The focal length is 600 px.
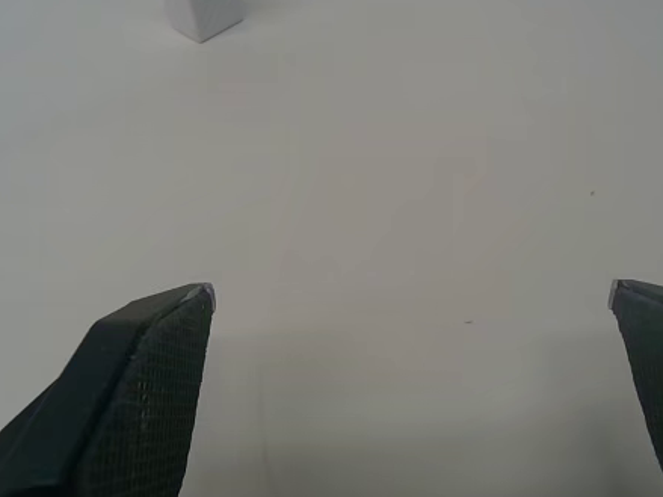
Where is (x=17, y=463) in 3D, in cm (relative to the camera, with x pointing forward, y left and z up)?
(6.0, 3.1, -2.1)

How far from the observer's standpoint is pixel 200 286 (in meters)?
0.10

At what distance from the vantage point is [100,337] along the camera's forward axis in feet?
0.25

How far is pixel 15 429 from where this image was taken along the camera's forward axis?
0.210 feet

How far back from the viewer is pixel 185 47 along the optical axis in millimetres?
233

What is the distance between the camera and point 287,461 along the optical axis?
0.12 metres

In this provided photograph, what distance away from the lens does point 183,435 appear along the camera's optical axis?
8.8 cm

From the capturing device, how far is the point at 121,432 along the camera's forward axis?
0.07 meters

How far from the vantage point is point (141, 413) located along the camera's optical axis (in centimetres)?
7.1

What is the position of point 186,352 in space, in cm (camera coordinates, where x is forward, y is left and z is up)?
(9.1, 2.2, -1.6)

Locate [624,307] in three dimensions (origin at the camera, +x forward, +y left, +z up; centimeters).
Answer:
(9.6, -4.9, -1.0)

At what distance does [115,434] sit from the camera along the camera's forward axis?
6.5cm
